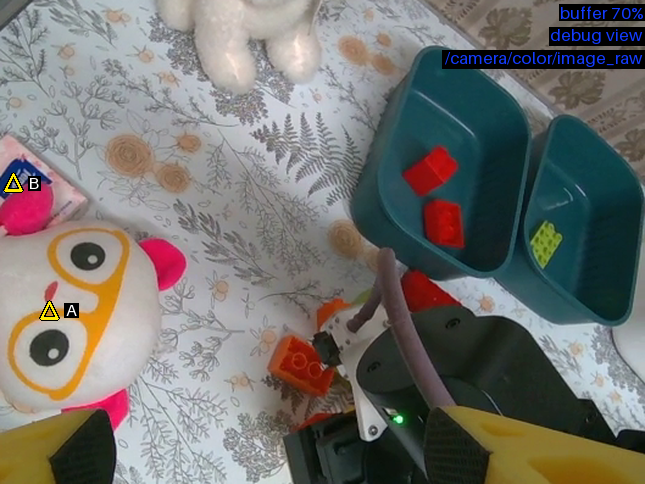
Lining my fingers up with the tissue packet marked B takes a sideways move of 0.178 m to the left.
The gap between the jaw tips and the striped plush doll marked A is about 0.215 m.
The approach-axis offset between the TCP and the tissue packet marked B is 0.253 m.
